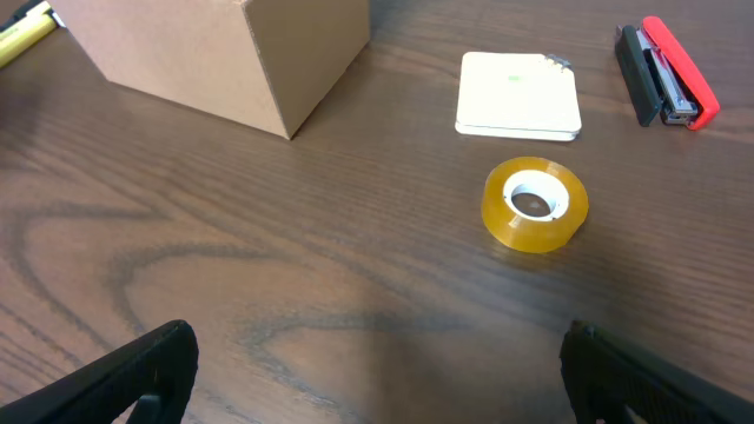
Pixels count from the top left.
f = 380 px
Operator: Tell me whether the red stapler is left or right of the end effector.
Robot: right
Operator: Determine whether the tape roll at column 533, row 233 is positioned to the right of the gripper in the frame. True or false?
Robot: true
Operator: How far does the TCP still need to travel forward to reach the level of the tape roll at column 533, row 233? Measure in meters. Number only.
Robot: 0.108
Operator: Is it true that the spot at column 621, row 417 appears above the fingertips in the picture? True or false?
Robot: false
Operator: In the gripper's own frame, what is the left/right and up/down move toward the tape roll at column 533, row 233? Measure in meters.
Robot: 0.084 right / 0.024 down
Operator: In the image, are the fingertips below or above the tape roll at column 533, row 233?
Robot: below
